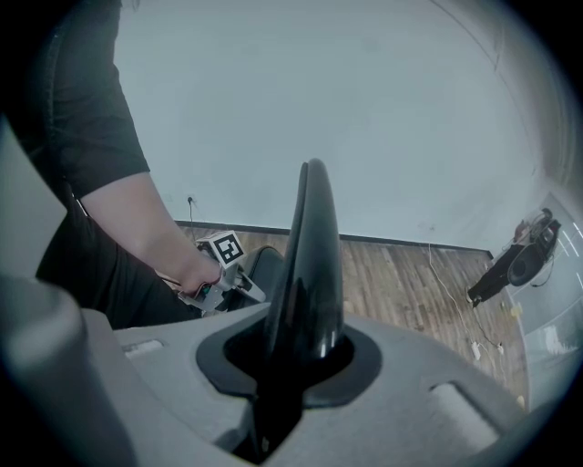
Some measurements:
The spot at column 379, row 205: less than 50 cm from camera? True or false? false
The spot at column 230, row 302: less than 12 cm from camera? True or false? false
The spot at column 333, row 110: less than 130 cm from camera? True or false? true
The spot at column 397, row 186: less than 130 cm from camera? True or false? true
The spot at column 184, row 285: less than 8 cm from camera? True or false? false
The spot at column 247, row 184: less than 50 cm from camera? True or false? false
